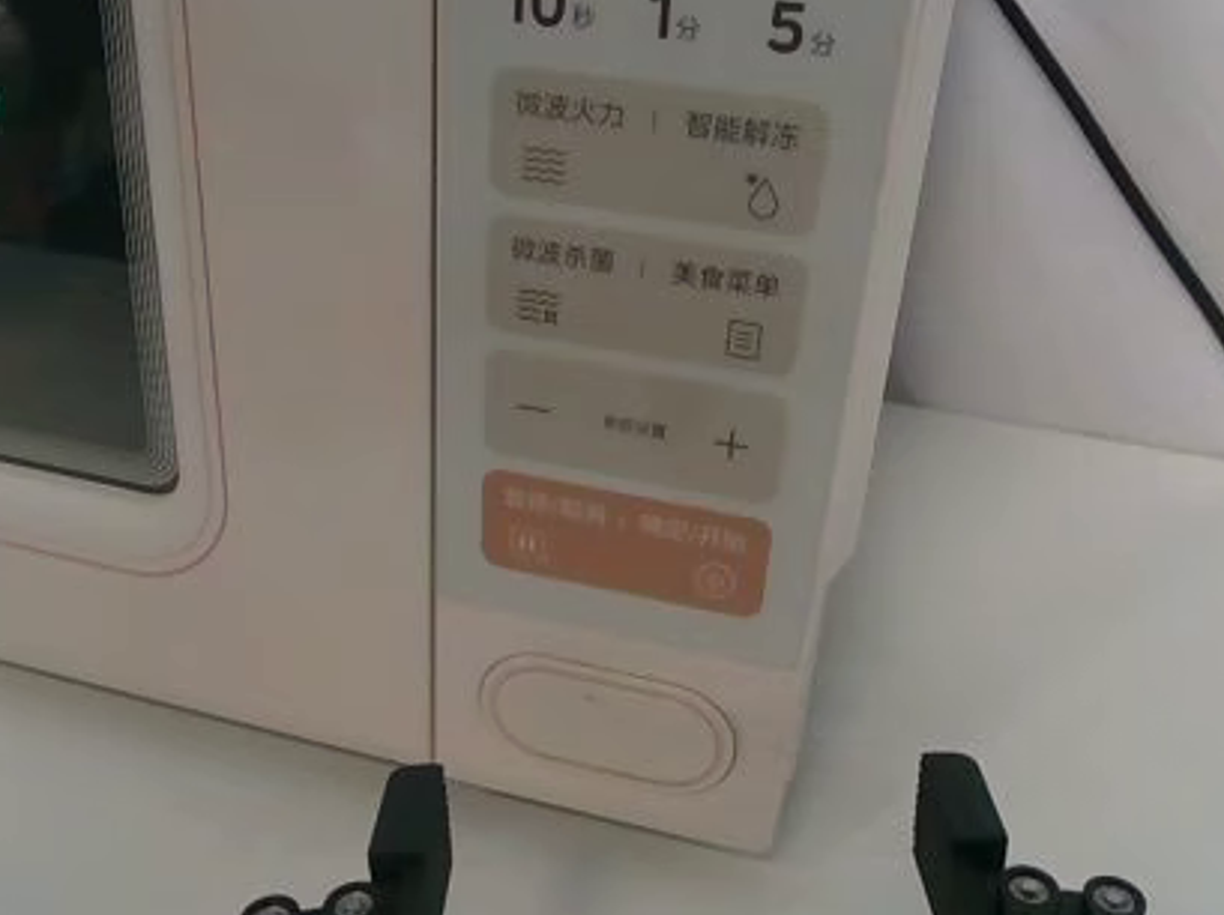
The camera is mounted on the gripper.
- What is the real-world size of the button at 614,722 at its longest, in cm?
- 5.5cm.
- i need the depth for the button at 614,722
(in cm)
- 25.1cm.
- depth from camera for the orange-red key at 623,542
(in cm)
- 23.1cm.
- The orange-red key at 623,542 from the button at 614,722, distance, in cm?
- 4.6cm.
